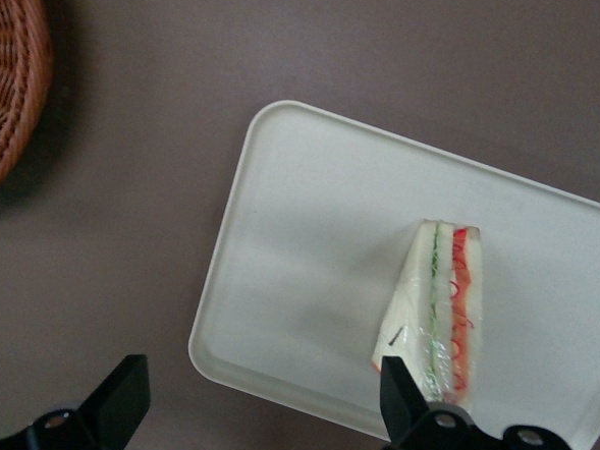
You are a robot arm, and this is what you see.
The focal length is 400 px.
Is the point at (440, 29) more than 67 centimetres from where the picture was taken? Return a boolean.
false
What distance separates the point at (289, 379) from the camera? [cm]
37.4
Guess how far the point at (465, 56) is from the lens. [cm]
30.4
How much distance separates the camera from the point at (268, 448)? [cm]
39.3
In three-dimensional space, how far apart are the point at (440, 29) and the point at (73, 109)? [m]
0.307
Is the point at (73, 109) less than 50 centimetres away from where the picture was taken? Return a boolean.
true
